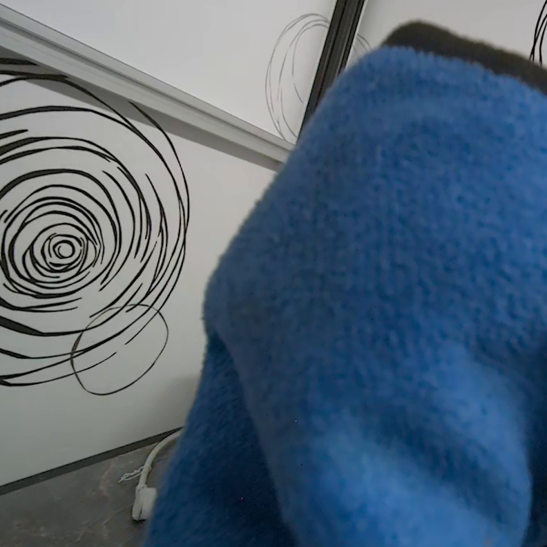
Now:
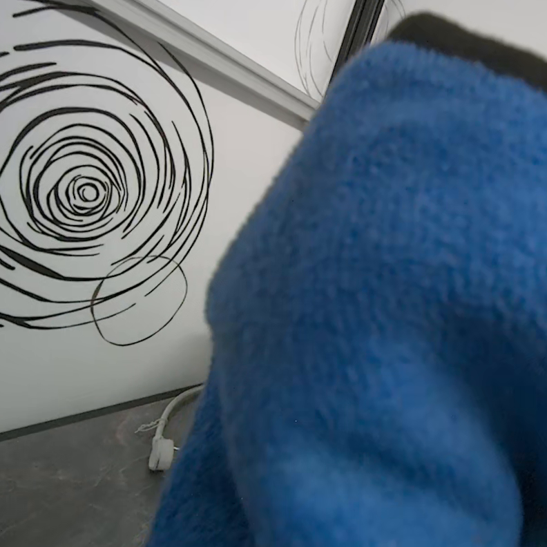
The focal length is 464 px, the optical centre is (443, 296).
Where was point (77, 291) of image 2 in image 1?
[55, 345]
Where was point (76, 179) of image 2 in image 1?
[51, 237]
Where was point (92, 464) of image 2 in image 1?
[75, 518]
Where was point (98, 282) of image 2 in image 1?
[77, 335]
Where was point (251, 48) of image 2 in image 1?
[222, 98]
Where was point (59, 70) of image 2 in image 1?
[31, 135]
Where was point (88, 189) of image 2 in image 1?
[63, 246]
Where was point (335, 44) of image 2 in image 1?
[306, 86]
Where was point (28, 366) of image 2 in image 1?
[9, 423]
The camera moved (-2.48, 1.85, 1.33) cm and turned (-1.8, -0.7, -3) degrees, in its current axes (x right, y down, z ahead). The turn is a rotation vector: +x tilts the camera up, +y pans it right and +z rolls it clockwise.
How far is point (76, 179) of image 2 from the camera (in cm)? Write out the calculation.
Same point in image 1: (51, 237)
Lens distortion: small, but non-square pixels can throw off triangulation
Estimated depth ~ 46.6 cm
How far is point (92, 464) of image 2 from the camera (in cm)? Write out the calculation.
Same point in image 1: (75, 518)
Lens distortion: small, but non-square pixels can throw off triangulation
Estimated depth ~ 47.6 cm
